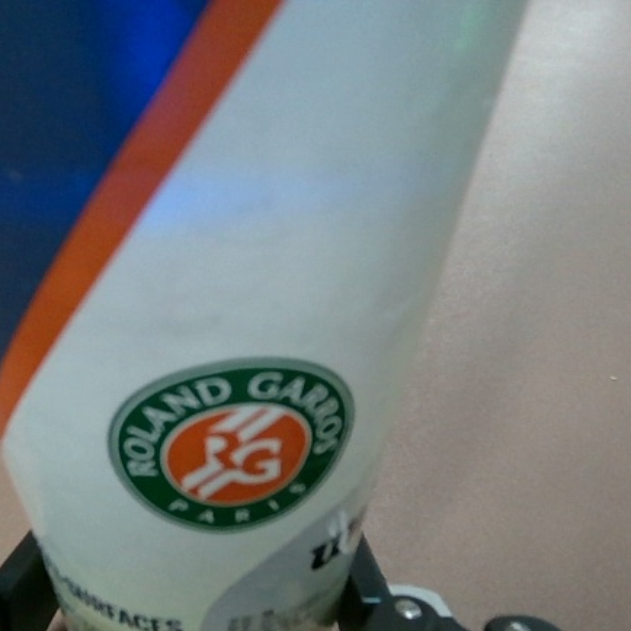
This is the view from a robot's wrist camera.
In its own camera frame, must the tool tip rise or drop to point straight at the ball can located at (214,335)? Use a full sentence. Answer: In the camera picture, the jaws need to travel toward the ball can located at (214,335) by going up.
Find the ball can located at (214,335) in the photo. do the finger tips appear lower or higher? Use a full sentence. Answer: In the photo, the finger tips appear lower than the ball can located at (214,335).
